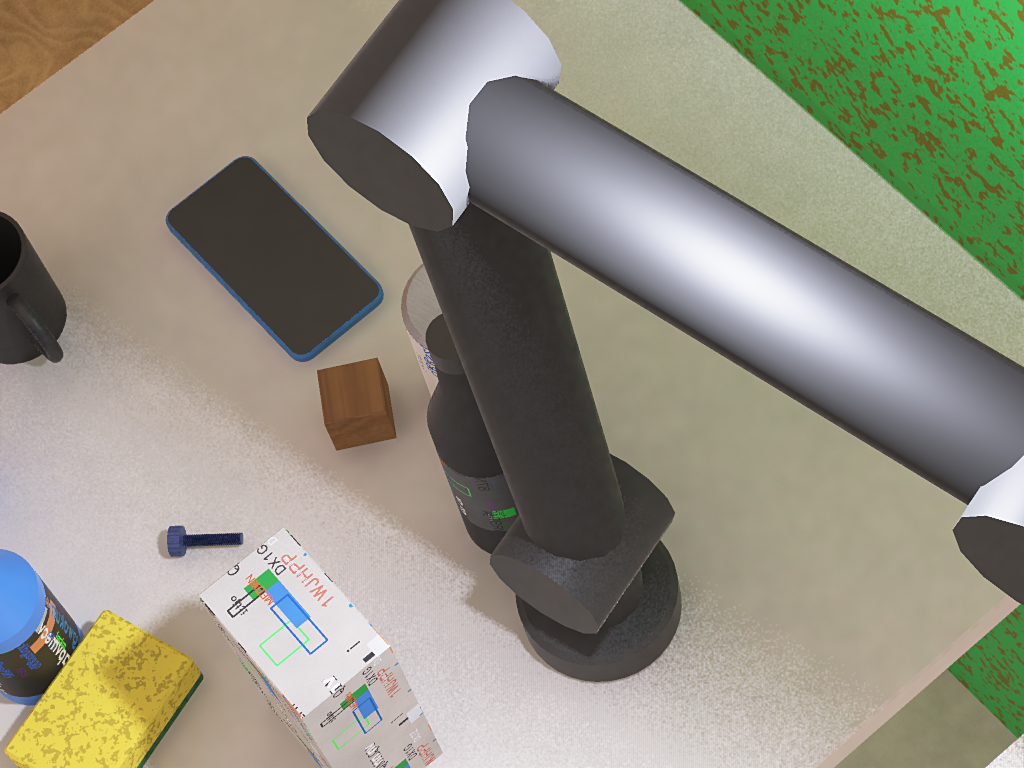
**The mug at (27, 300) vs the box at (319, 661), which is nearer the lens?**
the box

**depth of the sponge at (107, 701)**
roughly 4.9ft

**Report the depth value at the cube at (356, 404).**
roughly 5.1ft

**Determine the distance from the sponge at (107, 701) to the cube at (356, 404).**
roughly 0.8ft

